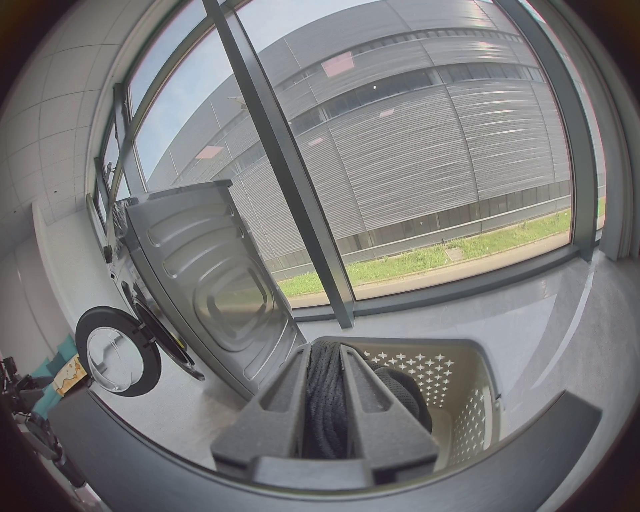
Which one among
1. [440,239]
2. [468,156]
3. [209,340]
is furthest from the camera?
[440,239]

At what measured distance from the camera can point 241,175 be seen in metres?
0.81

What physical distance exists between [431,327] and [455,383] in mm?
428

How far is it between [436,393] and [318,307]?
79.4 centimetres

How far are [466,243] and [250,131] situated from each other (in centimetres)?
116.3

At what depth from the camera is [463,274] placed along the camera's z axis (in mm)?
723

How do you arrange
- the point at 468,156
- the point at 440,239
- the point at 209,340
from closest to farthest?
the point at 209,340
the point at 468,156
the point at 440,239

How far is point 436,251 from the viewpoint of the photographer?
724 millimetres

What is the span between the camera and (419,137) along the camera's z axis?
21.06 inches

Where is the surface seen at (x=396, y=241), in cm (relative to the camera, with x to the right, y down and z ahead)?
(35.1, -6.4, 76.1)

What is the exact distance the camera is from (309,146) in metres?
0.68

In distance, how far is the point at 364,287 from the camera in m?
0.91

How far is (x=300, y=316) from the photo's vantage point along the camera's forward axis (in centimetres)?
103.1

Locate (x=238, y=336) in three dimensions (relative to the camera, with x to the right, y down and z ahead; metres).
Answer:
(-0.246, 0.242, 0.461)

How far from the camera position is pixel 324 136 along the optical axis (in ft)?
2.09

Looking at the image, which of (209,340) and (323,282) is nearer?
(209,340)

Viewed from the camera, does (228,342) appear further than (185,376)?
No

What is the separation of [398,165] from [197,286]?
0.80m

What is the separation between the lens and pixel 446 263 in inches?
28.71

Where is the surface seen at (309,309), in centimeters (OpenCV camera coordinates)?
(-6.7, 33.9, 106.4)

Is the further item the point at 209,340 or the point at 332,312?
the point at 332,312

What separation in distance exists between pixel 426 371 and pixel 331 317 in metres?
0.68

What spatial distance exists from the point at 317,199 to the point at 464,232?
2.282 ft
